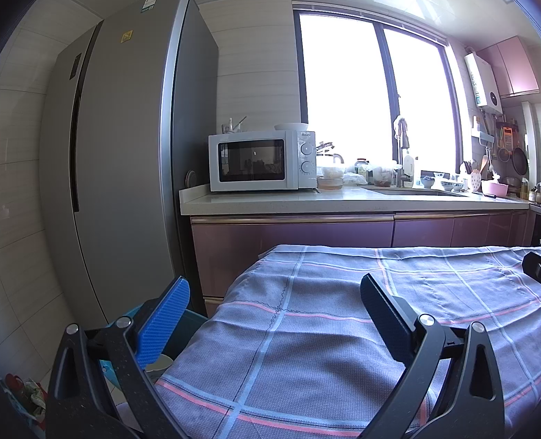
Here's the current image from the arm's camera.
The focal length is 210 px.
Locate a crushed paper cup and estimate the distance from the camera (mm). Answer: I can't find the crushed paper cup in this picture.
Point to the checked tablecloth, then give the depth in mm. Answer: 307,339, 211 millimetres
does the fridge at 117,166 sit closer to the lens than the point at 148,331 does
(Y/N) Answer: N
